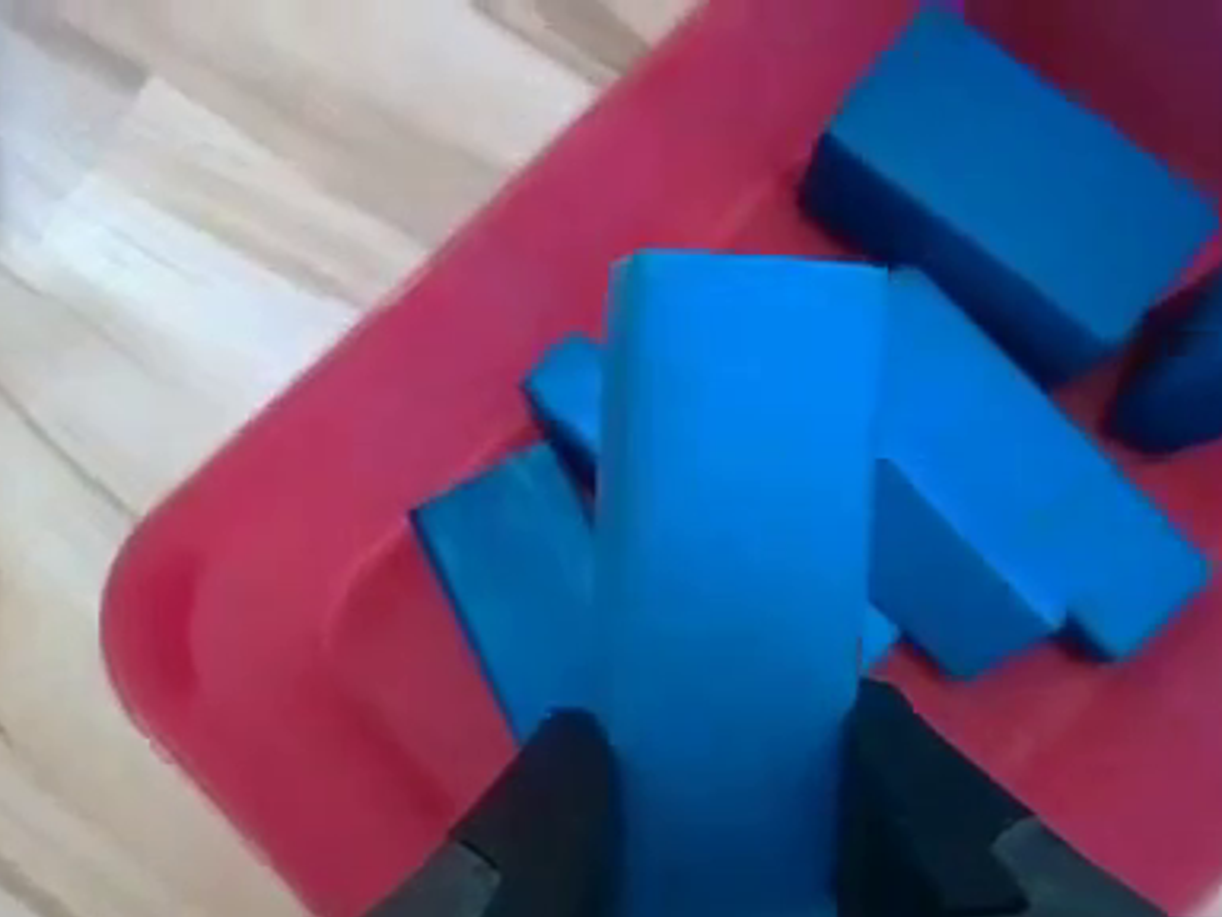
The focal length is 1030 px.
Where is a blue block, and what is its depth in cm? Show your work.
Pixel: (978, 179)
Endpoints: (850, 93), (1148, 306)
Apparent size = √((1148 - 850)² + (306 - 93)²) = 366 px
Physical size ≈ 6.0 cm
Distance from the camera = focal length · physical size / apparent size = 1030 · 6.0 / 366 = 16.9 cm
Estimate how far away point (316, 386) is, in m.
0.138
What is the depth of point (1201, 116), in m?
0.162
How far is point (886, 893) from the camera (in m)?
0.066
